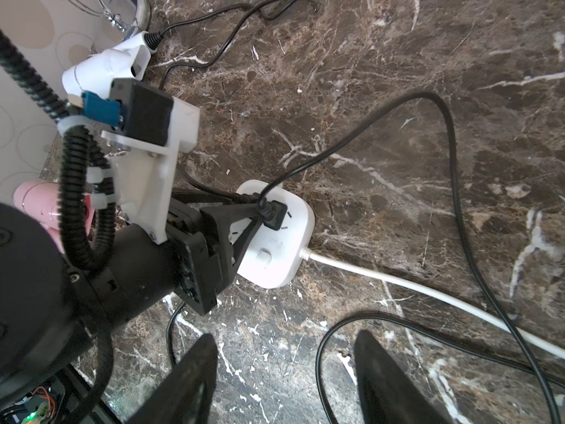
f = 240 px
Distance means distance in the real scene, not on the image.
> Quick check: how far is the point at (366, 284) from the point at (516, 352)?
about 11.6 centimeters
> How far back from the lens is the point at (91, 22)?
about 59.2 centimeters
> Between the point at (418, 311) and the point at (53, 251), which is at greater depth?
the point at (418, 311)
